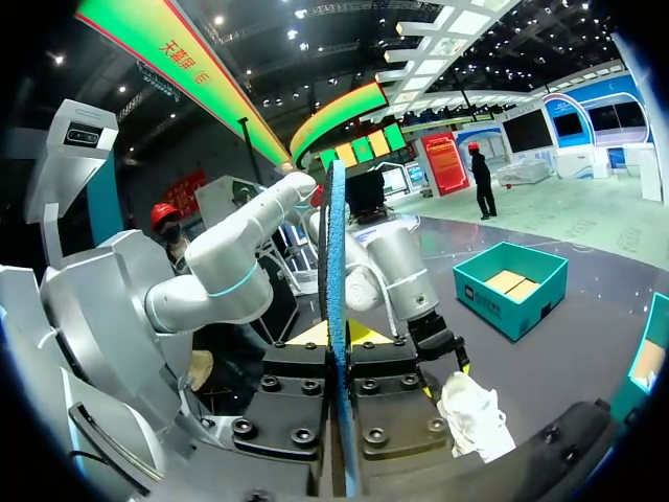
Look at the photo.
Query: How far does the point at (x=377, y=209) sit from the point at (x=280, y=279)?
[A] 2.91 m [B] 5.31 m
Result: [B] 5.31 m
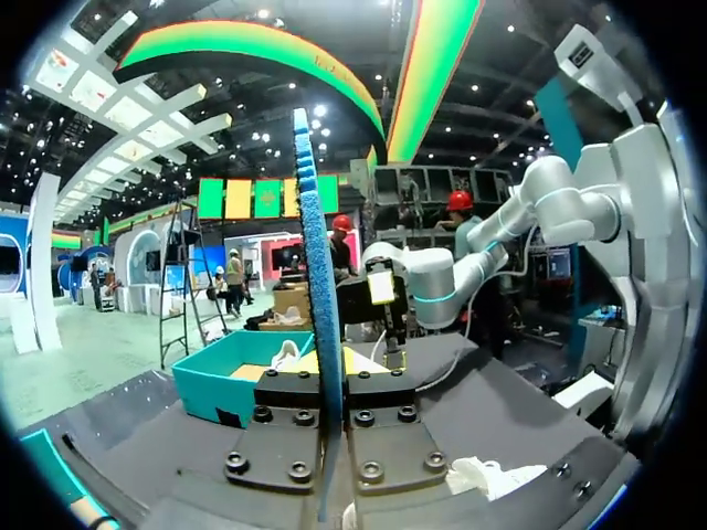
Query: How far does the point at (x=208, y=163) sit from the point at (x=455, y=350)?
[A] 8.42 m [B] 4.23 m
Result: [A] 8.42 m
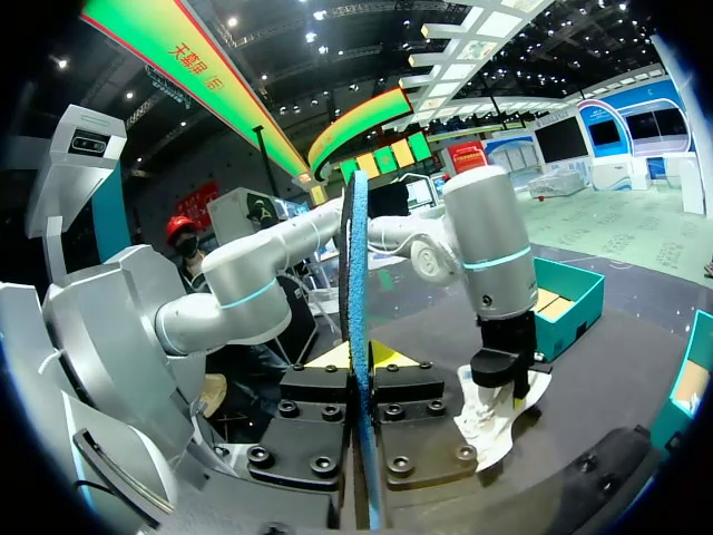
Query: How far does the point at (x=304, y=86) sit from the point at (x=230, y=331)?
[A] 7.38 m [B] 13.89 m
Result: [A] 7.38 m
